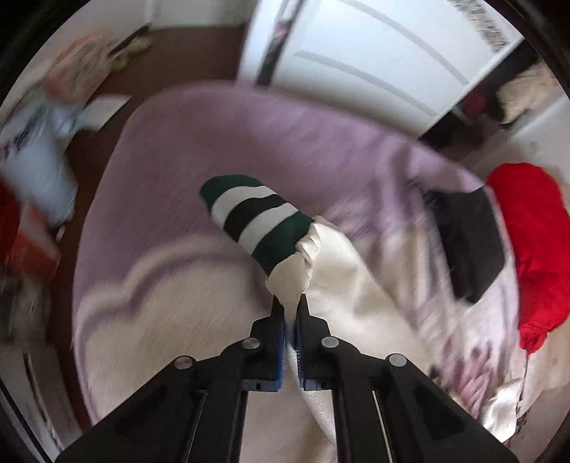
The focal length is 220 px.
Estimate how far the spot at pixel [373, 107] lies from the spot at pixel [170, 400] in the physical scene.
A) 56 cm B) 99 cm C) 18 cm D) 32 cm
B
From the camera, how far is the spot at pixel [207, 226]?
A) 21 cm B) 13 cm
A
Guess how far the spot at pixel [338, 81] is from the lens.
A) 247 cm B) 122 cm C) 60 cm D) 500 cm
C
